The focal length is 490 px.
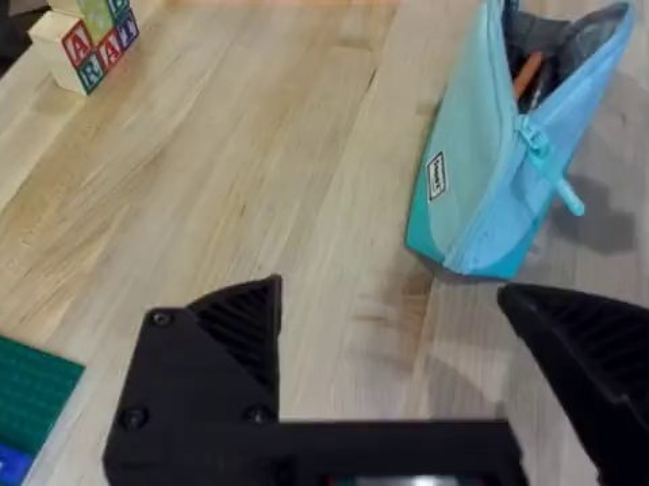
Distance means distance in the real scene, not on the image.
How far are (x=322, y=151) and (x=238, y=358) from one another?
0.291 m

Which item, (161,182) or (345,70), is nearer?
(161,182)

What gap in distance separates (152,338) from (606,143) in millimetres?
410

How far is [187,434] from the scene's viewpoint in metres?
0.100

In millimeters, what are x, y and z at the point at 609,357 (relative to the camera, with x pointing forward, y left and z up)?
(190, -105, -42)

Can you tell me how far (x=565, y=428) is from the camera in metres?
0.301

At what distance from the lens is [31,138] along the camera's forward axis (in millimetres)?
395

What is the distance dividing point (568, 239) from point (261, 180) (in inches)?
9.04

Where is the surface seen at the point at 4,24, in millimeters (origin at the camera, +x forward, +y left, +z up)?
(1764, 1193, 816)

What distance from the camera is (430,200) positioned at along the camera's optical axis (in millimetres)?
343

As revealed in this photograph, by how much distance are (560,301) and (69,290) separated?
298 millimetres

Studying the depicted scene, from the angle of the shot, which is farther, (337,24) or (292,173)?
(337,24)

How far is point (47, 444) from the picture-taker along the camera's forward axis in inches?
11.02

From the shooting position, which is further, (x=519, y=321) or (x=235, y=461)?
(x=519, y=321)

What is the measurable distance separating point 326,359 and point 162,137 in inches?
8.99

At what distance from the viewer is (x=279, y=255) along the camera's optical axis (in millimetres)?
350

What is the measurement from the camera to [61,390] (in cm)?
29.4

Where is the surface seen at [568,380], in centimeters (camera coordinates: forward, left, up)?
(19.6, -9.3, -5.3)

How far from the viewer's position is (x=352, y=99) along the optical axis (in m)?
0.430

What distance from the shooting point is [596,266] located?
1.176 feet

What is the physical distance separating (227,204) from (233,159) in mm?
43

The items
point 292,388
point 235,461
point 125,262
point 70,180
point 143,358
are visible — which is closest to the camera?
point 235,461

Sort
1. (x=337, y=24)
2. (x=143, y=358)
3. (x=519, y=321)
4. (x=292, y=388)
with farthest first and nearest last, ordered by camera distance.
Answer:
(x=337, y=24) → (x=292, y=388) → (x=519, y=321) → (x=143, y=358)
